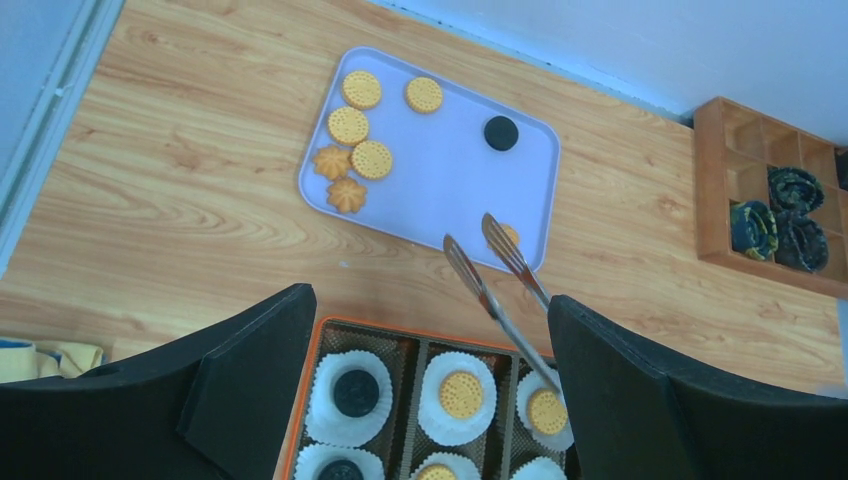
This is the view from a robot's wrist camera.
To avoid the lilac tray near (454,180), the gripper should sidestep left.
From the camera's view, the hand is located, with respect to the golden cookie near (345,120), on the right.
